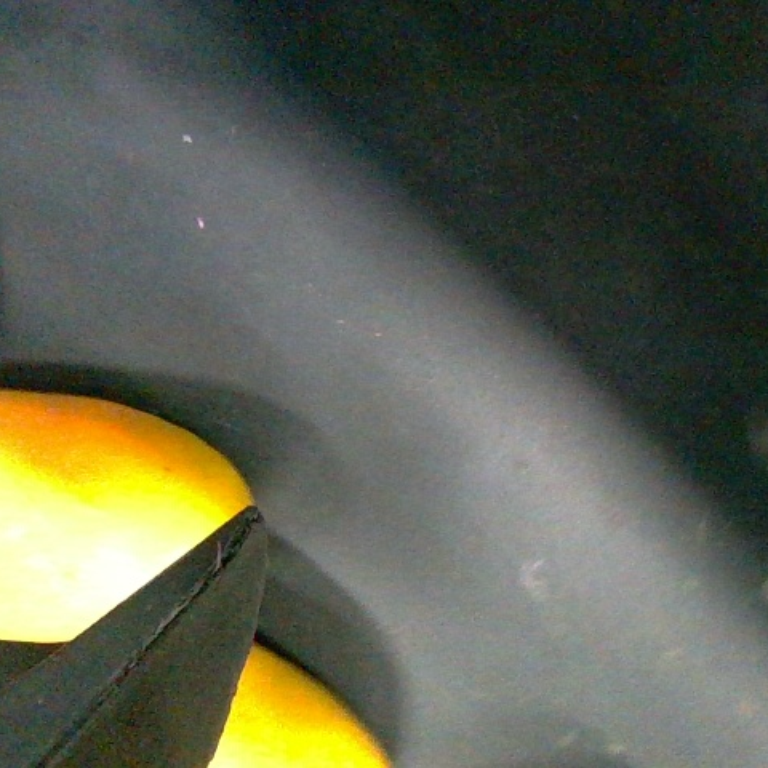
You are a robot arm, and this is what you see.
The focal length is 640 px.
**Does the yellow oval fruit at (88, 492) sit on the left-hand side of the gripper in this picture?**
Yes.

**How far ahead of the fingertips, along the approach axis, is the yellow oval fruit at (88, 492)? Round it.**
3 centimetres.

